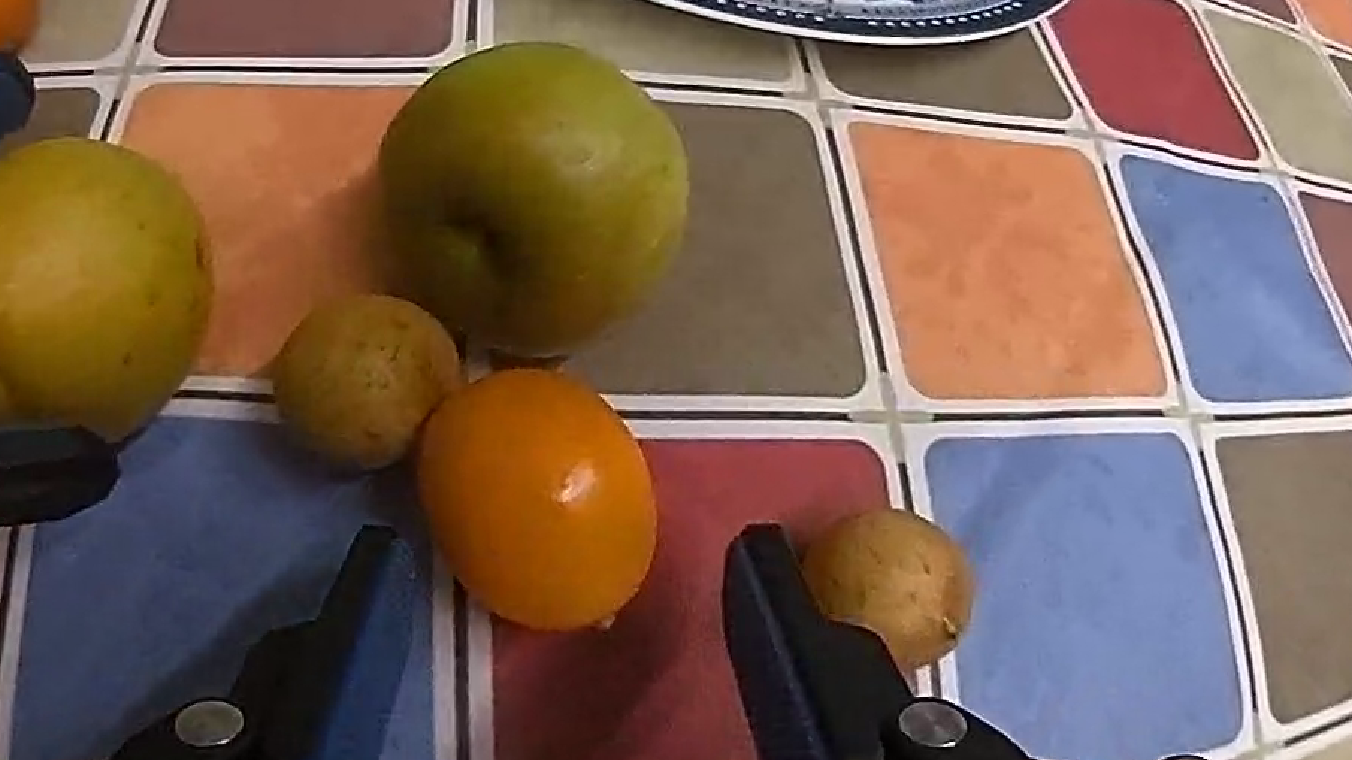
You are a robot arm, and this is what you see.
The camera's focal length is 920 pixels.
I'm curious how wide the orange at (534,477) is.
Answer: roughly 3.1 centimeters
